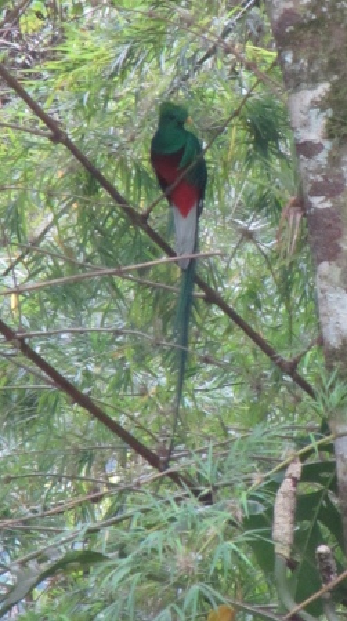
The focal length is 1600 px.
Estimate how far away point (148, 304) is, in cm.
370.1
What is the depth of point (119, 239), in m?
3.590
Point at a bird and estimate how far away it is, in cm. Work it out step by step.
Position in the image: (187, 211)
Edges: (167, 465), (176, 104)
Size in the image = √((176 - 167)² + (465 - 104)²) = 361 px
Physical size ≈ 84.0 cm
Depth = focal length · physical size / size in the image = 1600 · 84.0 / 361 = 372.3 cm
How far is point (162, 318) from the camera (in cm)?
362.9
